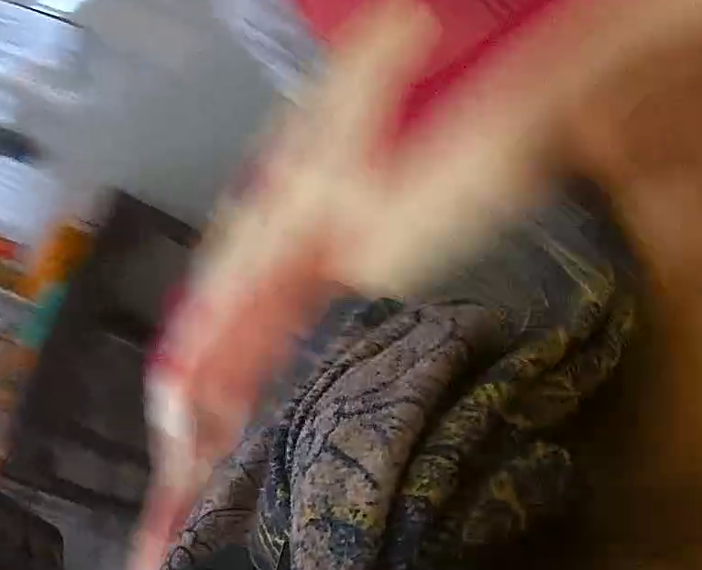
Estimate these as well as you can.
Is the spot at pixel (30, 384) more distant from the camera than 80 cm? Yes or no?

Yes

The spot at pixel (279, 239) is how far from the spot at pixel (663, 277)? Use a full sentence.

As the crow flies, the spot at pixel (663, 277) to the spot at pixel (279, 239) is 28.1 cm.

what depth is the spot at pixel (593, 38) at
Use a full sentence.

The spot at pixel (593, 38) has a depth from the camera of 17.9 cm.

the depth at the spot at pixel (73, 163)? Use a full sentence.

By my estimate, the spot at pixel (73, 163) is 175.0 cm from the camera.

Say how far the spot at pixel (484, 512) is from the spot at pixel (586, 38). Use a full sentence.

The spot at pixel (484, 512) and the spot at pixel (586, 38) are 17.5 cm apart.

